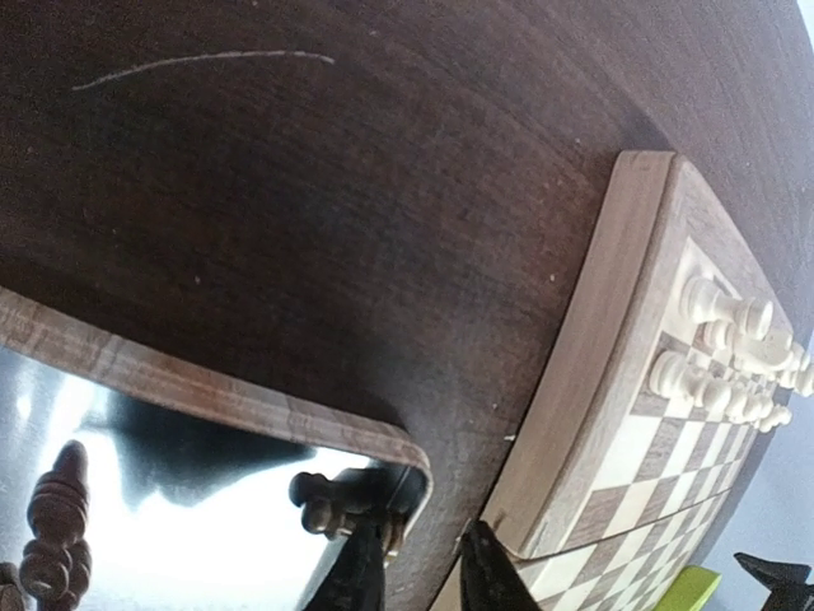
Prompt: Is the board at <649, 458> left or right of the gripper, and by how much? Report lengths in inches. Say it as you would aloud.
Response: Four inches right.

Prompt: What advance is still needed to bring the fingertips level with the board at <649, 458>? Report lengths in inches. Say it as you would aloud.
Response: Two inches.

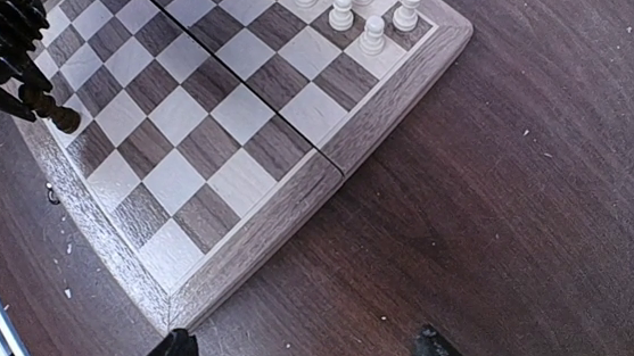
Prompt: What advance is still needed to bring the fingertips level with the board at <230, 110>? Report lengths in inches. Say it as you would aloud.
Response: Six inches.

